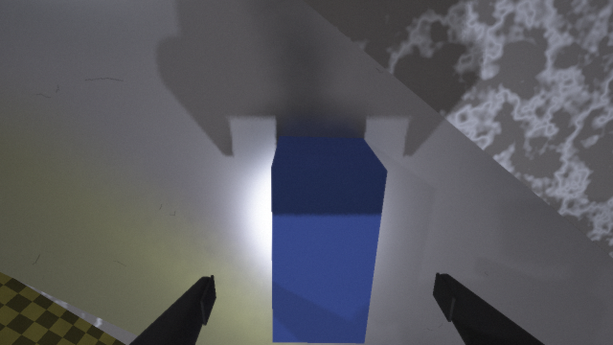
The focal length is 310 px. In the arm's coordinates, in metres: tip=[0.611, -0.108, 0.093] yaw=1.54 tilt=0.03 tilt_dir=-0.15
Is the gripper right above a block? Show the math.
Block: at (324, 238)
Spot straight below the gripper: (323, 262)
Offset right in the image ≈ 0.000 m
Offset up in the image ≈ 0.013 m
Image right, in the arm's axes = (cos(yaw), sin(yaw)) = (cos(1.54), sin(1.54)) = (0.031, 1.000)
Image up, in the arm's axes = (-sin(yaw), cos(yaw)) = (-1.000, 0.031)
Move = offset right * image right + offset up * image up = 0.000 * (0.031, 1.000) + 0.013 * (-1.000, 0.031) = (-0.013, 0.000) m
Target = tip + move = (0.611, -0.108) + (-0.013, 0.000) = (0.598, -0.108) m
Distance to move = sqrt((-0.013)^2 + 0.000^2) = 0.013 m
Lined up (within 0.02 m)? 0.013 < 0.02, so yes
